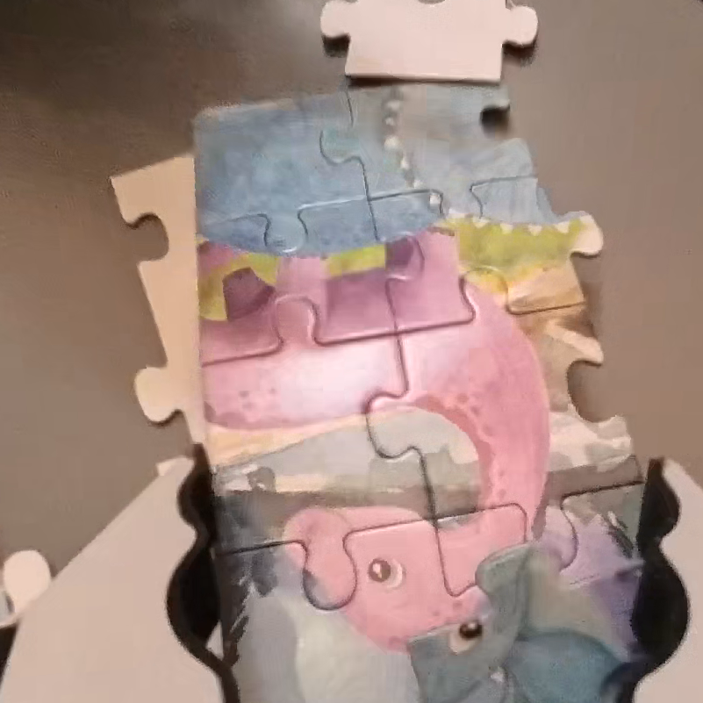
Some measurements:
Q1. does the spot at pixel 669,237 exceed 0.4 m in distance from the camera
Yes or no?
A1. no

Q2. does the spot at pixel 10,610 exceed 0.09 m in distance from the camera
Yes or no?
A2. yes

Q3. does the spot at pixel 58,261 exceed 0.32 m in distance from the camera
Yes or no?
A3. no

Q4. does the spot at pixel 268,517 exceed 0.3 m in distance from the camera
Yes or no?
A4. no

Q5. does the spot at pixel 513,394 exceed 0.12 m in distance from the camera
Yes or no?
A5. yes

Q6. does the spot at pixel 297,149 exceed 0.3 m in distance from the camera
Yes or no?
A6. no

